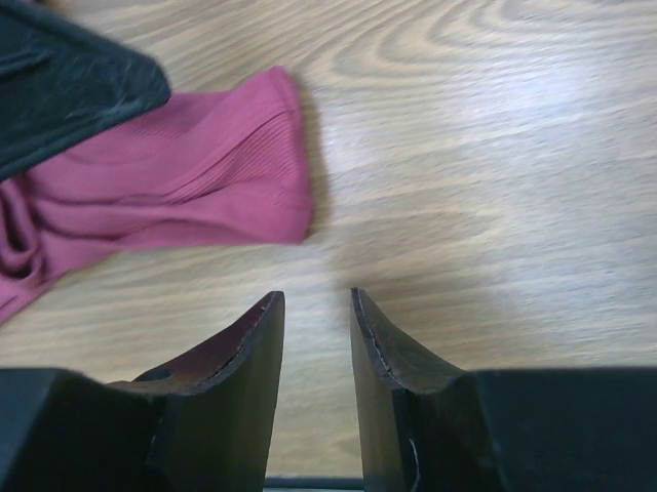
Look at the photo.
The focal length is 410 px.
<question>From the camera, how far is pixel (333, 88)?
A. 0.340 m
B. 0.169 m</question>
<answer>B</answer>
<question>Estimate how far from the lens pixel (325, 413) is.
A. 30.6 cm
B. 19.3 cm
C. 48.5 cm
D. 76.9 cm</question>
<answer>B</answer>
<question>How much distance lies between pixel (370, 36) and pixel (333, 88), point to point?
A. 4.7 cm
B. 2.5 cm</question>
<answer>B</answer>
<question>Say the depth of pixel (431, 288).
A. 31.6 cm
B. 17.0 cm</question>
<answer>B</answer>
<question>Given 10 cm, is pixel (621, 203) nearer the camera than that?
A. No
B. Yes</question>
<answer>A</answer>
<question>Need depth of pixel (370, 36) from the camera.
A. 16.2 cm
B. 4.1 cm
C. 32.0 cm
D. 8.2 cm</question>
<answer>A</answer>
